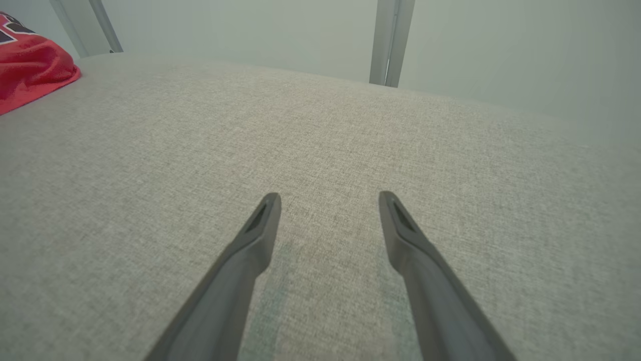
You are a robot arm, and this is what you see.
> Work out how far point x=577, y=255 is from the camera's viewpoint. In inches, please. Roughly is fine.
5 in.
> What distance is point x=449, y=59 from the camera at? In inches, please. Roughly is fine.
20 in.
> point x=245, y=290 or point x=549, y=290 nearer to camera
Point x=245, y=290.
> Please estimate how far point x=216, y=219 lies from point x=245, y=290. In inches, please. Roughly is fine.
3 in.
